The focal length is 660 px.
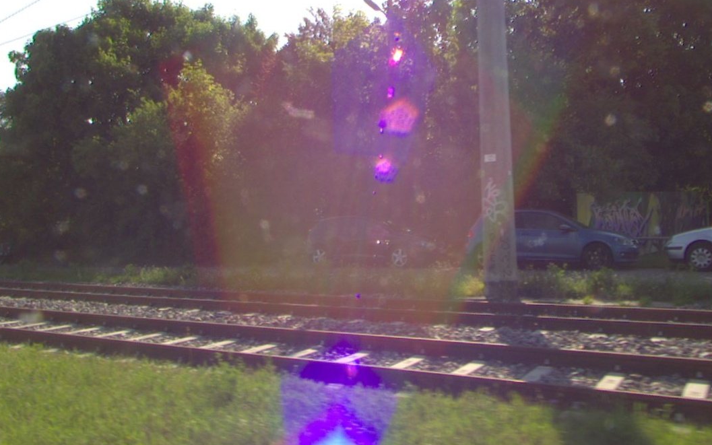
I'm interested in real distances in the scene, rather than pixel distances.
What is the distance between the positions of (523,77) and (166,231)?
1421 cm

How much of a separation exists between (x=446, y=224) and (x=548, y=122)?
172 inches

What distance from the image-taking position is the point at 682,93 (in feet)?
82.4

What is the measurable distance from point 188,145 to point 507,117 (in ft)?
53.6

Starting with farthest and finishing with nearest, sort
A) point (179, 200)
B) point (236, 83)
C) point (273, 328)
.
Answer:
1. point (236, 83)
2. point (179, 200)
3. point (273, 328)

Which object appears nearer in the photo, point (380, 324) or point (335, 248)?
point (380, 324)

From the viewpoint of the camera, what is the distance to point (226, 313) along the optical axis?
10551 mm

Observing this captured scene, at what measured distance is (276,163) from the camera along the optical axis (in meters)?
22.1

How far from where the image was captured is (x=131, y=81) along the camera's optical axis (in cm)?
2961

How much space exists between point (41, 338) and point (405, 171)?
40.7 ft

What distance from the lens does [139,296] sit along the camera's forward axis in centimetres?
1394

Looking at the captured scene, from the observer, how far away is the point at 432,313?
875cm

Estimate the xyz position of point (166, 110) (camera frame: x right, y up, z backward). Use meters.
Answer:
(-7.01, 4.00, -24.55)

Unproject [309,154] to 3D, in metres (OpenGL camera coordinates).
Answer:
(-1.76, 2.48, -25.09)

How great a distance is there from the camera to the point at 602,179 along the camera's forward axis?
19.0 m

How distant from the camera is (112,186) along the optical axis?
82.6ft

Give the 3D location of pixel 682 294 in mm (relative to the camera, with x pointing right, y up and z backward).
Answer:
(4750, -1010, -9581)

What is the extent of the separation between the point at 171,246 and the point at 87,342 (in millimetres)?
18858

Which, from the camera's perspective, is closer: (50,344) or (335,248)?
(50,344)

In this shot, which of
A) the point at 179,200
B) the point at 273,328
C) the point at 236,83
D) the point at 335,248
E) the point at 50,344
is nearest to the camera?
the point at 50,344

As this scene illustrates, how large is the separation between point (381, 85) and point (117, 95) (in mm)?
14550

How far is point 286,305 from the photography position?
38.7 ft

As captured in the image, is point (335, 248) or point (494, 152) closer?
point (494, 152)
